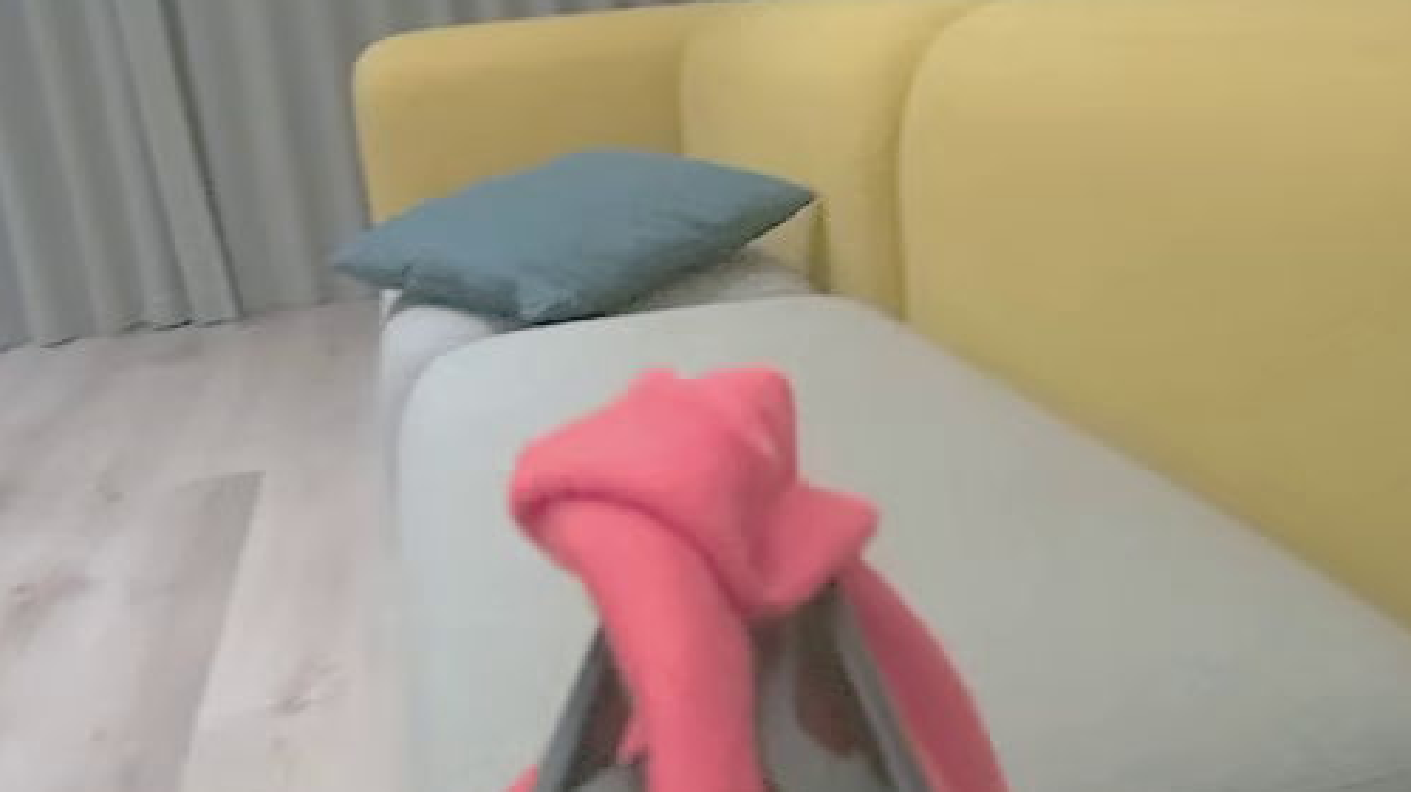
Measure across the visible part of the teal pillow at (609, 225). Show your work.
Actual size ≈ 49.6 cm
Edge pixels: (406, 291), (766, 175)
Size in the image = √((766 − 406)² + (291 − 175)²) = 378 px
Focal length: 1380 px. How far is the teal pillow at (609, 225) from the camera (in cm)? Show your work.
Distance = focal length × actual size ÷ size in the image = 1380 × 49.6 ÷ 378 = 181.1 cm
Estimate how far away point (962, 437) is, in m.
1.102
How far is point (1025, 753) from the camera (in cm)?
66.6
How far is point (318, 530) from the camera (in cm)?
205.3
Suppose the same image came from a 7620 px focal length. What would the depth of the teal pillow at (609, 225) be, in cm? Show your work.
Distance = focal length × actual size ÷ size in the image = 7620 × 49.6 ÷ 378 = 999.9 cm
